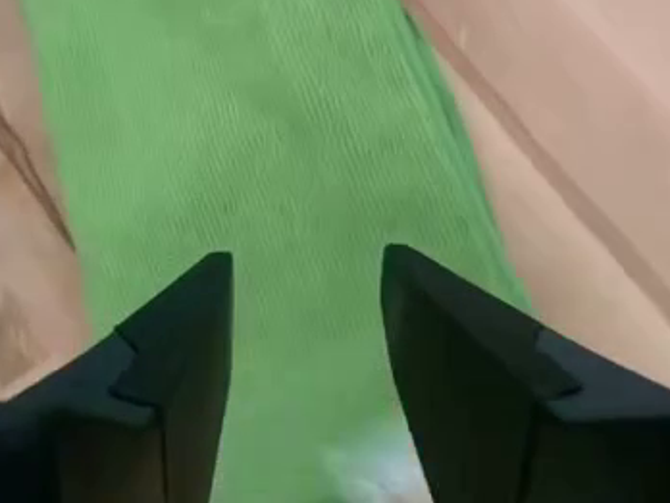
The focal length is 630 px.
Prompt: How far from the tips of my gripper is the green towel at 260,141 (inches)? A rough figure will do. Tell me briefly.
Response: 4 in, roughly.

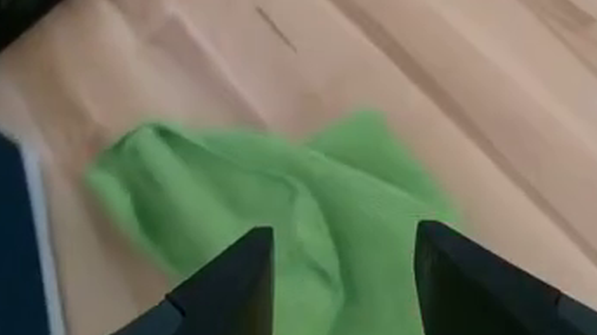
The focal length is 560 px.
Prompt: How far from the tips of my gripper is the green towel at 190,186 (inches)? A rough figure will do. Tell me briefly.
Response: 8 in, roughly.

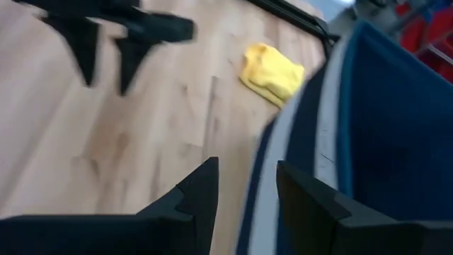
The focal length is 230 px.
Prompt: How far from the tips of my gripper is the cloth at 271,75 (inches)? A rough figure will do. Tell me briefly.
Response: 18 in, roughly.

